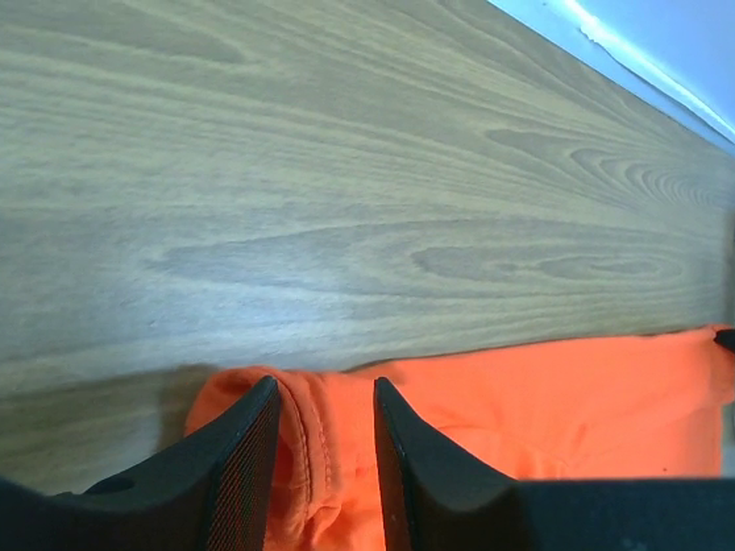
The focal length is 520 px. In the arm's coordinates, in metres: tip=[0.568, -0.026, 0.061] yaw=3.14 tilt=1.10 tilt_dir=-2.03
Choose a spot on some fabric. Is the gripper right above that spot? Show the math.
Fabric: at (626, 405)
Going straight down, the gripper lands at: (247, 373)
Gap right in the picture ≈ 0.320 m
Gap up in the picture ≈ -0.037 m
Picture right, in the arm's axes = (cos(yaw), sin(yaw)) = (cos(3.14), sin(3.14)) = (-1.000, 0.002)
Picture up, in the arm's axes = (-sin(yaw), cos(yaw)) = (-0.002, -1.000)
Move = gap right × picture right + gap up × picture up = 0.320 × (-1.000, 0.002) + (-0.037) × (-0.002, -1.000) = (-0.320, 0.038) m
Target = tip + move = (0.568, -0.026) + (-0.320, 0.038) = (0.248, 0.012) m
Distance to move = √((-0.320)² + 0.038²) = 0.322 m
Lined up (within 0.02 m)? 0.322 ≥ 0.02, so no
